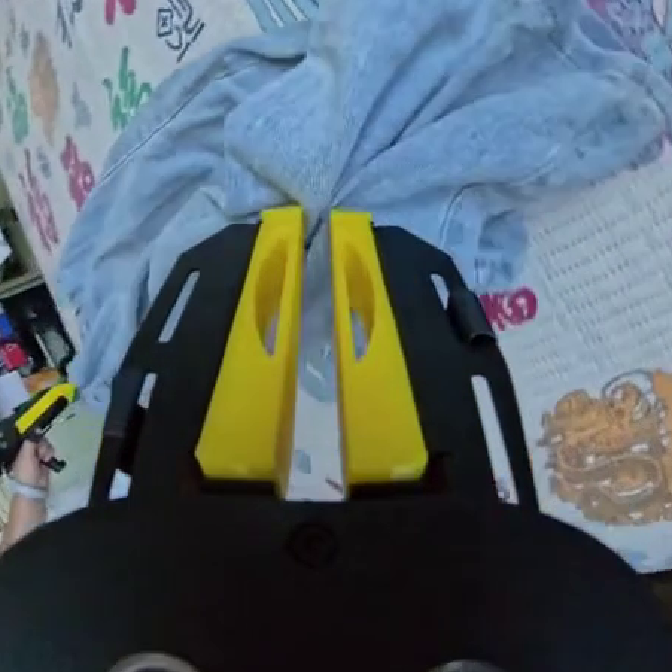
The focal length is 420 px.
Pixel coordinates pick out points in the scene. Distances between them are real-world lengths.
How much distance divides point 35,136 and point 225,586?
90.0 centimetres

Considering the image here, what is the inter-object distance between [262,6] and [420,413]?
31.6 cm

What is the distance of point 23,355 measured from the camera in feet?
7.518

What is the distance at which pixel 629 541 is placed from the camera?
1.046 ft

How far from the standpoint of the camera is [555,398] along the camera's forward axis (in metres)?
0.291

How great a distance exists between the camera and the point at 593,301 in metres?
0.239

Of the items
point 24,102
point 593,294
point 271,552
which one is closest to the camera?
point 271,552

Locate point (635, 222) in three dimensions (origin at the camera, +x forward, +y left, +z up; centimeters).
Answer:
(20.1, -17.2, 5.4)

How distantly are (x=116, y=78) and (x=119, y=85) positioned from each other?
1.0 cm

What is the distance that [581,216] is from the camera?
217 millimetres

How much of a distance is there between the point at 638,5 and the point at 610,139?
0.247ft

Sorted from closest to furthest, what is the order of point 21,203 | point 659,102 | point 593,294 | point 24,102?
1. point 659,102
2. point 593,294
3. point 24,102
4. point 21,203

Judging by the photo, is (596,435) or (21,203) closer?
(596,435)

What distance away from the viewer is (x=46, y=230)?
2.535 ft

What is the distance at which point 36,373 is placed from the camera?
7.681 ft

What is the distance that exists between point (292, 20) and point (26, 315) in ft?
8.268

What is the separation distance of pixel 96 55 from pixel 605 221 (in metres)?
0.561

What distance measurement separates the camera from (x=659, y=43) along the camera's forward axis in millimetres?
143

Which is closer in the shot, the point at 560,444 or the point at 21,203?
the point at 560,444

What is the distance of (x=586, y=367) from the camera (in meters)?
0.265

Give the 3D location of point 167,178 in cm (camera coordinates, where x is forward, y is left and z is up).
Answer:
(34.9, 15.6, 13.8)

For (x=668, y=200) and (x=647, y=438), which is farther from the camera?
(x=647, y=438)

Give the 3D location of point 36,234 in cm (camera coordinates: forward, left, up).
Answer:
(85.0, 72.5, 20.3)
